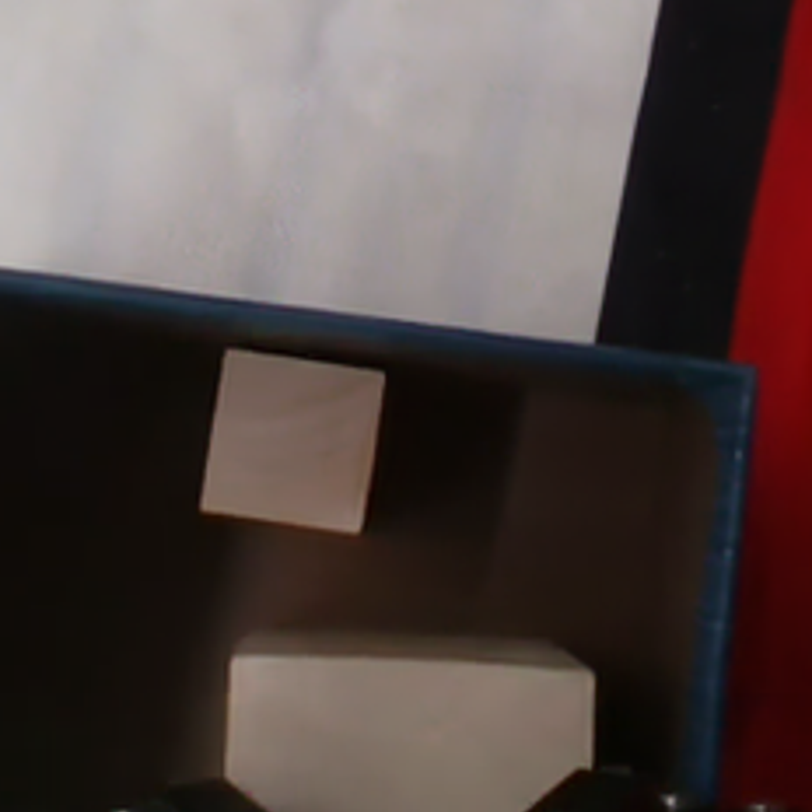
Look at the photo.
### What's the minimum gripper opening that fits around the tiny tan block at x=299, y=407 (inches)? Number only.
1.1

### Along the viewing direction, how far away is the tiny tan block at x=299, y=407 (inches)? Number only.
11.2

